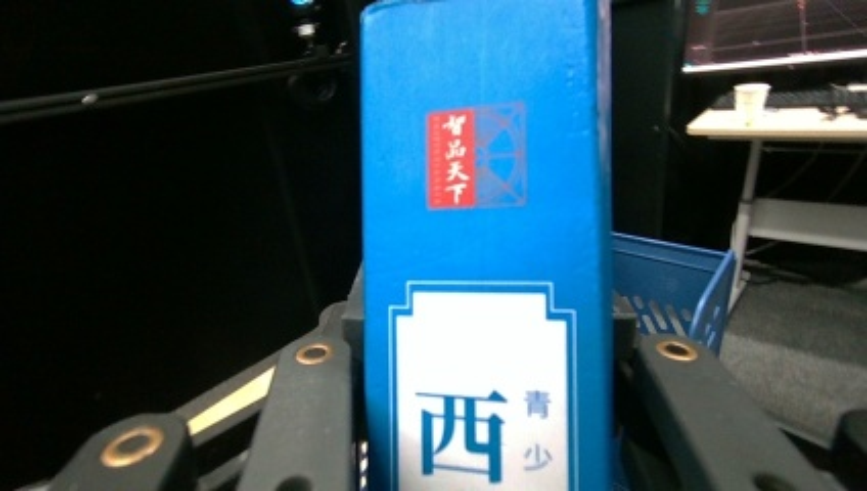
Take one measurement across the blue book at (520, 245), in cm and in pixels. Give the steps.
Real size ≈ 3.7 cm
Edges: (362, 247), (606, 244)
Size in the image = √((606 - 362)² + (247 - 244)²) = 244 px
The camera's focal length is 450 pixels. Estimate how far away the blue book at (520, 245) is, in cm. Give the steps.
Distance from the camera = focal length · real size / size in the image = 450 · 3.7 / 244 = 6.8 cm
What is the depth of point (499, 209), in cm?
6.7
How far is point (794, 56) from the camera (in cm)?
138.0
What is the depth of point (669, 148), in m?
1.496
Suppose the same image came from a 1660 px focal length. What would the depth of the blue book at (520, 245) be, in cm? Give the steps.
Distance from the camera = focal length · real size / size in the image = 1660 · 3.7 / 244 = 25.2 cm
